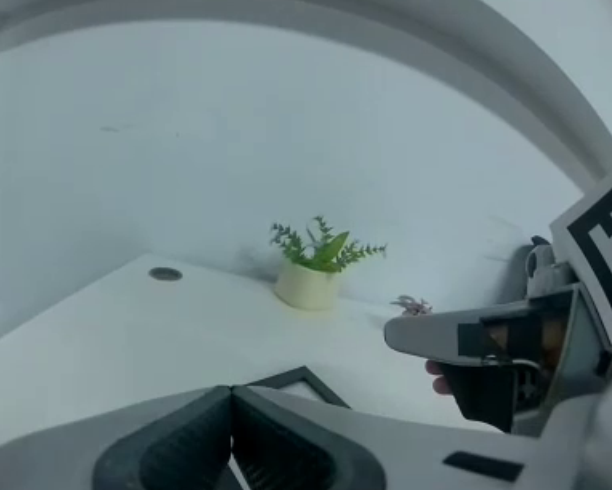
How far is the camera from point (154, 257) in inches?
18.72

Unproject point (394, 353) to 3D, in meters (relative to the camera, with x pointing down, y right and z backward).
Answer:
(0.173, 0.155, -0.392)

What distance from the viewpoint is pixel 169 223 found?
1.589 feet

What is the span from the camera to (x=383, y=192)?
0.573 m

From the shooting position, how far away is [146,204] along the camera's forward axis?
0.465 meters

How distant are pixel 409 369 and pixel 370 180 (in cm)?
38.8

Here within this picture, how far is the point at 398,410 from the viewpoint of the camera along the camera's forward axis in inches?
10.08

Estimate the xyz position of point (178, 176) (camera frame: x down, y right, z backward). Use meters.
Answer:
(-0.157, -0.269, -0.472)

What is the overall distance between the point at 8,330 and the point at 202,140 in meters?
0.990

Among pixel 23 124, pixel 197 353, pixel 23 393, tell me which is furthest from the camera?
pixel 23 124

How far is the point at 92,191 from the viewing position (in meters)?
0.426

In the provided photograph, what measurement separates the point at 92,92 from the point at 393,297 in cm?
90.3

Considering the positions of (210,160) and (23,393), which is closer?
(23,393)

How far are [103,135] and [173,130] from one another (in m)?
0.182

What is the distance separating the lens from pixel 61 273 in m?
0.435

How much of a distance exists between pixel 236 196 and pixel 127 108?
1.095 ft

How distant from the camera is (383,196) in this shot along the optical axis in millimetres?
574

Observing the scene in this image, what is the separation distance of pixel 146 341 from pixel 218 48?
1.950 ft

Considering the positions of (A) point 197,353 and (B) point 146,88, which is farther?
(B) point 146,88

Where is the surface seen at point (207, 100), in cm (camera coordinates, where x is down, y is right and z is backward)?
(-32.0, -19.1, -45.6)

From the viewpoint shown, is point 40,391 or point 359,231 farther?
point 359,231

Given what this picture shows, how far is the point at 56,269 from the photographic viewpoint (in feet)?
1.412

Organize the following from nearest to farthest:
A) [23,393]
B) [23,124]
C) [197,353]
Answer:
[23,393], [197,353], [23,124]
